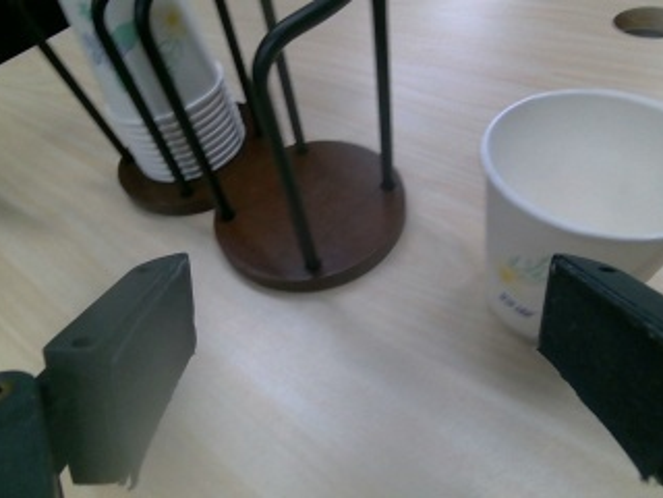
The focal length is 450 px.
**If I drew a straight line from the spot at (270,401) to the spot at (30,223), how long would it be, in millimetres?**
About 219 mm.

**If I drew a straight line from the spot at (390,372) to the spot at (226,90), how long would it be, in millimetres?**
About 190 mm.

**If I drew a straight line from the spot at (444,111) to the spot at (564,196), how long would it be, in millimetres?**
About 136 mm.

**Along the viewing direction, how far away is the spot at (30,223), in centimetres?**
Somewhere near 29.5 cm.

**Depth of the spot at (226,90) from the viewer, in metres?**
Close to 0.271 m.

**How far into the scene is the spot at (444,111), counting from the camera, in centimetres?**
About 30.2 cm from the camera.

